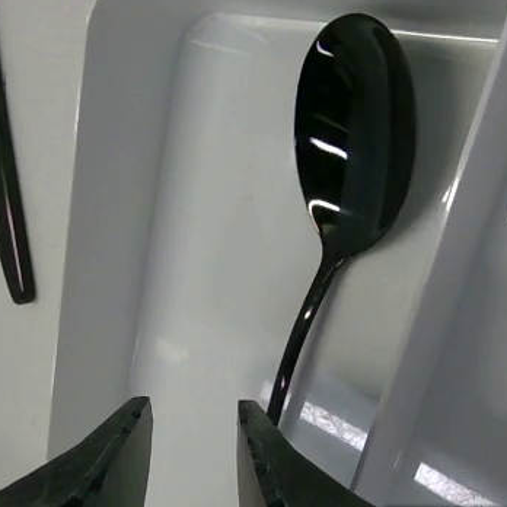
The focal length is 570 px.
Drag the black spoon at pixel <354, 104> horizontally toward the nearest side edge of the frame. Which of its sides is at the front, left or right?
right
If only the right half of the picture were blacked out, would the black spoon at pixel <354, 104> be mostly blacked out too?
yes
